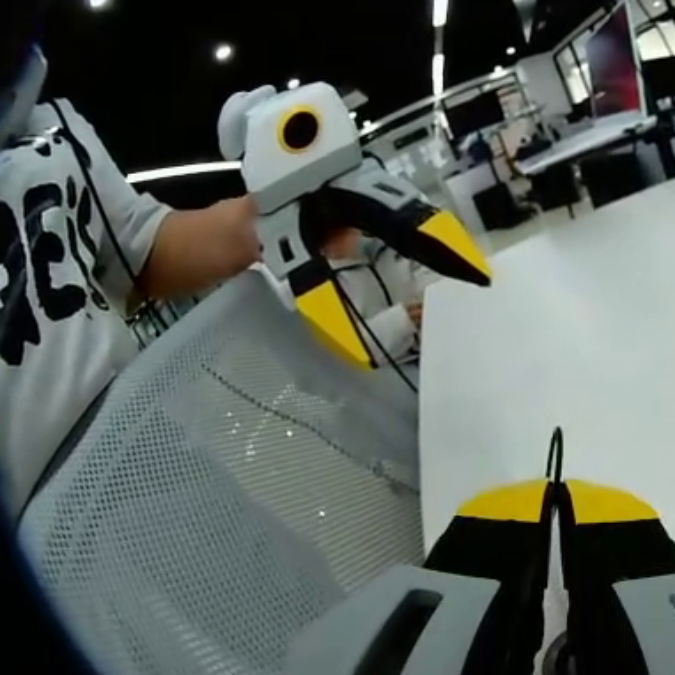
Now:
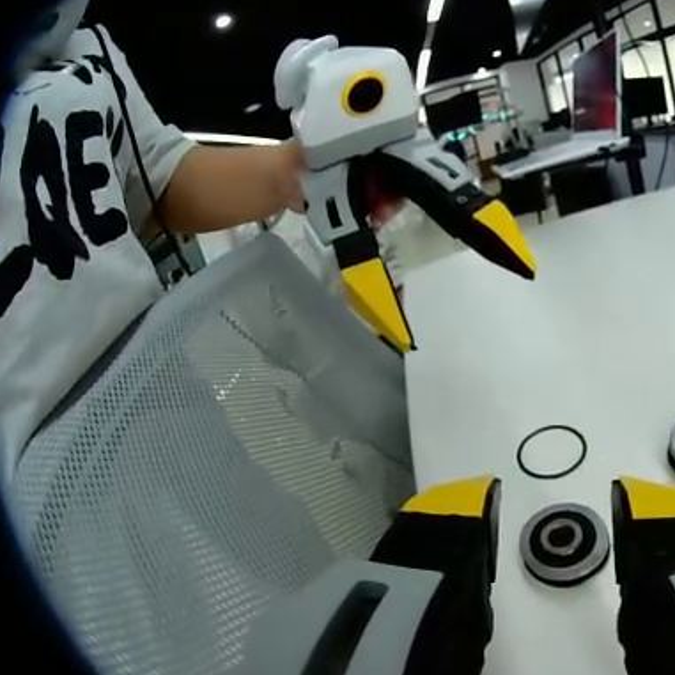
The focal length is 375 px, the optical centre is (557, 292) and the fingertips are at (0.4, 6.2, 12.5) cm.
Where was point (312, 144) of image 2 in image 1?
[258, 189]
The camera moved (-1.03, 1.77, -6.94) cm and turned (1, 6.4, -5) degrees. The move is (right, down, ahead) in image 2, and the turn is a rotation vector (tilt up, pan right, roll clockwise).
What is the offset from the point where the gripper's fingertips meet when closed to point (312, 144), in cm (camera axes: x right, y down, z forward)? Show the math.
Match in image 1: (258, 189)
Lens distortion: too large to triangulate
Depth ≈ 17.0 cm
Right of the camera ≈ -14.1 cm
Down from the camera ≈ -8.5 cm
Offset = (right, down, depth) - fingertips = (-14.1, -8.5, 17.0) - (0.4, 6.2, 12.5) = (-14.5, -14.7, 4.5) cm
Between the fingers? no
